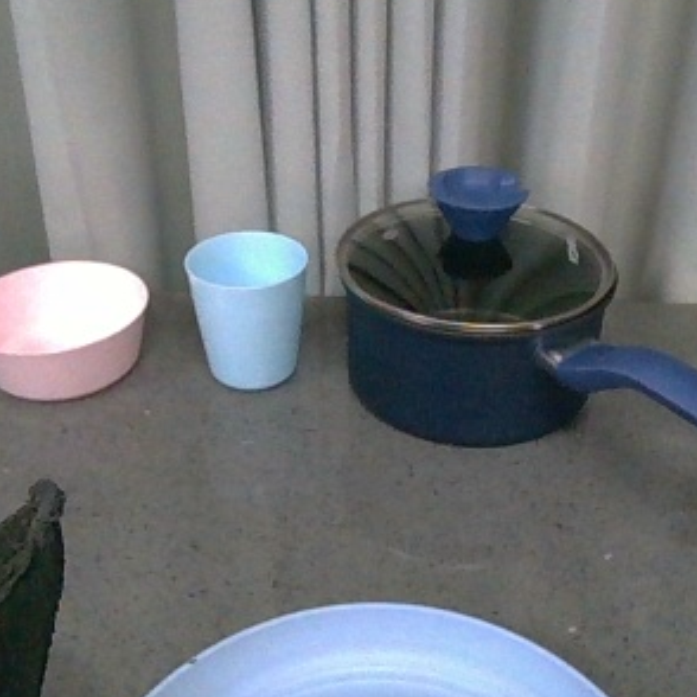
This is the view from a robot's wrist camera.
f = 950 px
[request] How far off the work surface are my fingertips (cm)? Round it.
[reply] The drop is 28 cm.
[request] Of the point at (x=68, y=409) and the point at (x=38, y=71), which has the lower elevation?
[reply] It's the point at (x=68, y=409).
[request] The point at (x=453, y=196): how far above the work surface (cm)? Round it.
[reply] It's 13 cm up.
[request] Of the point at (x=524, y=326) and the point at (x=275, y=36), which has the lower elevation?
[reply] It's the point at (x=524, y=326).
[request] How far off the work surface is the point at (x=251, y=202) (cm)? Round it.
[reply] Its height is 8 cm.
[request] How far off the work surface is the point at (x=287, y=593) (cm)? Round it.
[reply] Its height is 0 cm.
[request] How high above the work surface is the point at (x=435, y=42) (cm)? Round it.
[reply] Its height is 19 cm.
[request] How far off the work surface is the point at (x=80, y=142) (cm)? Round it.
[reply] It's 13 cm up.
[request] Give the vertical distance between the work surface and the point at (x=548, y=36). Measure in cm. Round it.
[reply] It's 19 cm up.
